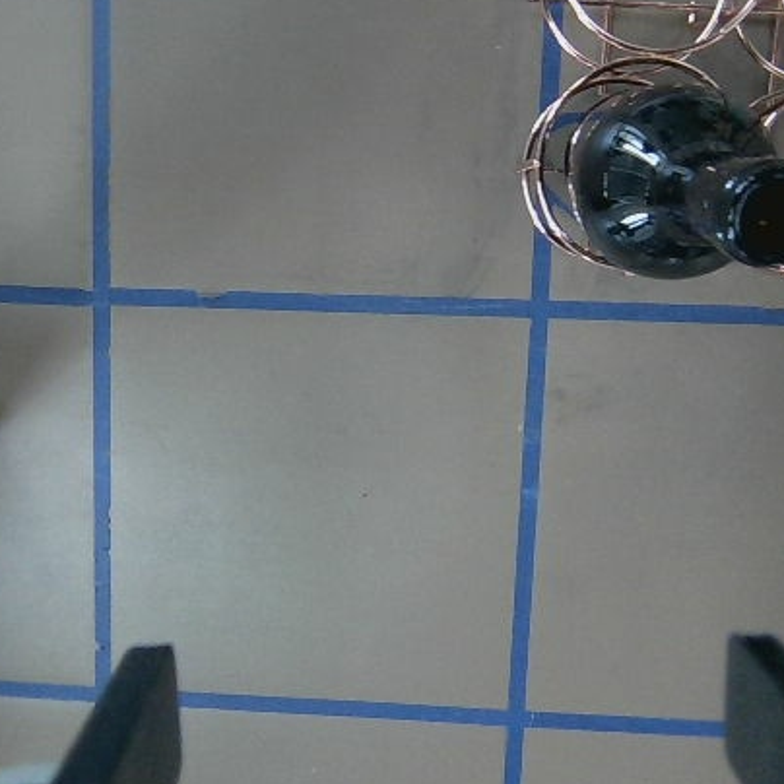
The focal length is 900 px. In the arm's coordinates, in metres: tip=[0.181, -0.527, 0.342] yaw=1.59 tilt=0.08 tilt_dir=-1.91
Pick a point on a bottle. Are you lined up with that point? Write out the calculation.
Bottle: pixel (682, 191)
Spot straight below the gripper: (447, 392)
Error right in the image: about 0.075 m
Error up in the image: about 0.093 m
Image right, in the arm's axes = (cos(yaw), sin(yaw)) = (cos(1.59), sin(1.59)) = (-0.019, 1.000)
Image up, in the arm's axes = (-sin(yaw), cos(yaw)) = (-1.000, -0.019)
Move = error right * image right + error up * image up = 0.075 * (-0.019, 1.000) + 0.093 * (-1.000, -0.019) = (-0.094, 0.073) m
Target = tip + move = (0.181, -0.527) + (-0.094, 0.073) = (0.087, -0.454) m
Length of the move = sqrt((-0.094)^2 + 0.073^2) = 0.119 m
Lined up (within 0.02 m)? 0.119 >= 0.02, so no
